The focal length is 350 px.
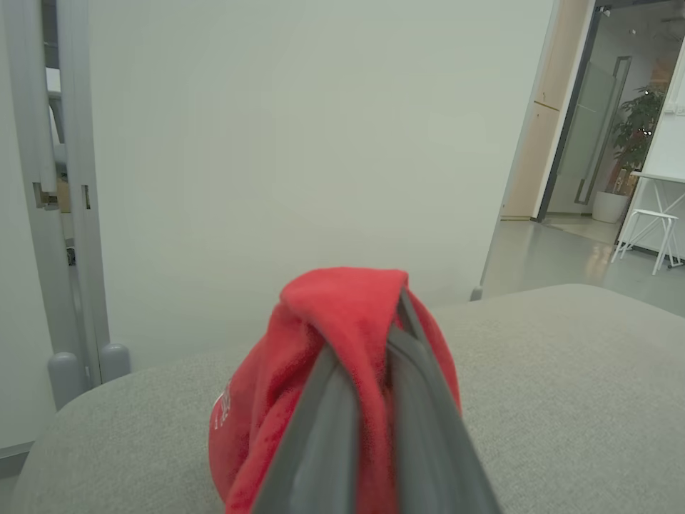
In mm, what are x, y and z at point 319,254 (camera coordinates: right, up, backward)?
(-48, 4, -744)

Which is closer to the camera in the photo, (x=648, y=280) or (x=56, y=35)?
(x=56, y=35)

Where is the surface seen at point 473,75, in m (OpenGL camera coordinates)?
(0.302, 0.419, -0.784)

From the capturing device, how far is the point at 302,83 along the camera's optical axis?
1.995ft

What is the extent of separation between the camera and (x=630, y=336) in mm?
566

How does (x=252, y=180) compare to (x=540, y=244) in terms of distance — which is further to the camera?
(x=540, y=244)

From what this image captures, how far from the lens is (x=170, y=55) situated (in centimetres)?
50.3

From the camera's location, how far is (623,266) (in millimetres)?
2630

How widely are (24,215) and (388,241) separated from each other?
64.5 cm

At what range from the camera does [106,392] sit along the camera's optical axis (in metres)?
0.36

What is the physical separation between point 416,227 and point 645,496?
65.1 cm

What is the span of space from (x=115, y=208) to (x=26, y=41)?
0.23m

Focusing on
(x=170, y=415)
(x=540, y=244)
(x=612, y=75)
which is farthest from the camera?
(x=612, y=75)

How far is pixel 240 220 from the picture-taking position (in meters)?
0.64

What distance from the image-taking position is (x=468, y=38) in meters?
0.74

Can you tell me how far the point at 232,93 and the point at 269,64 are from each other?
79 millimetres

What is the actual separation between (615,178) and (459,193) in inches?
184.63

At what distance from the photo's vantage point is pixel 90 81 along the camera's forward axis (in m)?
0.47

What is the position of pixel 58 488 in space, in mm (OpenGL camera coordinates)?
(-214, -174, -263)

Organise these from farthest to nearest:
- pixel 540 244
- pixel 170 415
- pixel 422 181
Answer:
pixel 540 244 > pixel 422 181 > pixel 170 415

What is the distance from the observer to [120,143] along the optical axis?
51.2 cm

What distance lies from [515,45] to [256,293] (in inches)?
33.26
